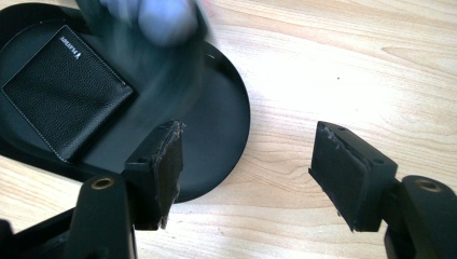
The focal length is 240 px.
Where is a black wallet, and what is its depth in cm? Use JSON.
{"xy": [67, 93], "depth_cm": 22.7}
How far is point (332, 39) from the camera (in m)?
0.234
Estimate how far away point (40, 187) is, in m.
0.243
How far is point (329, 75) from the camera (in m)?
0.230
